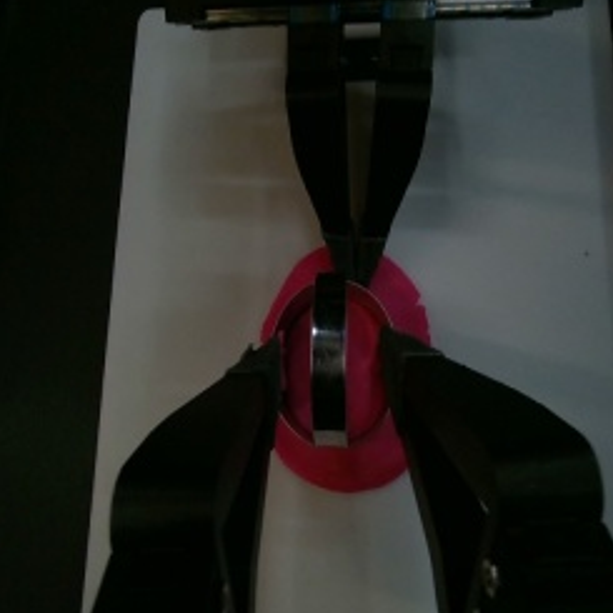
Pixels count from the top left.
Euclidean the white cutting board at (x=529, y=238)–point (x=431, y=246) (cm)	4.7
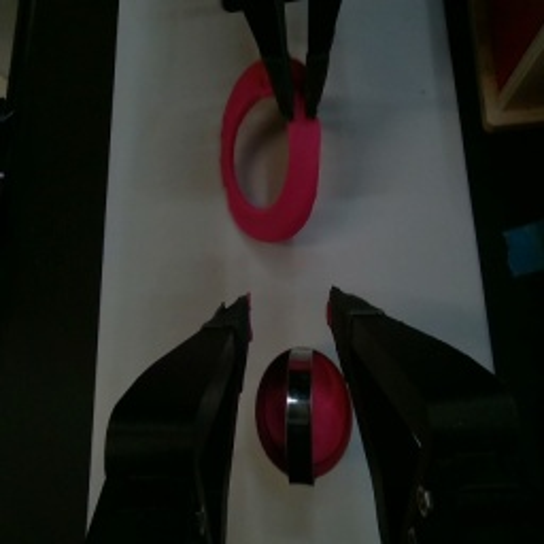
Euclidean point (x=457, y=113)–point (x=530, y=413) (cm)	15.1
